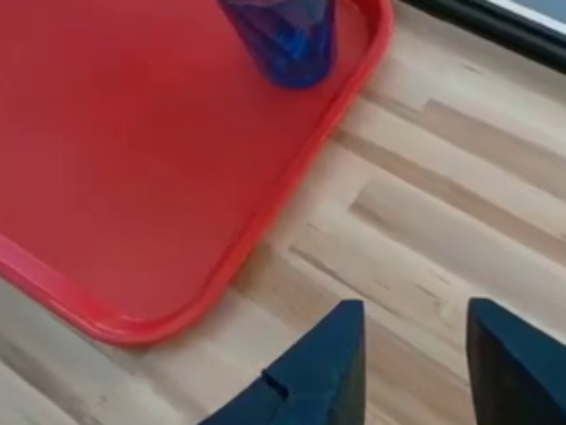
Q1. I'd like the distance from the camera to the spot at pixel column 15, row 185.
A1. 19.9 inches

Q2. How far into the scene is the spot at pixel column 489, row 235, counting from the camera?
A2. 16.1 inches

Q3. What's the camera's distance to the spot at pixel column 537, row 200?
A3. 16.2 inches

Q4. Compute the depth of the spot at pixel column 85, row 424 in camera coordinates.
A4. 16.7 inches

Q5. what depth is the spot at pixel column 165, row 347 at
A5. 17.0 inches

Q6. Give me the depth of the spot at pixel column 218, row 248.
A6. 17.7 inches

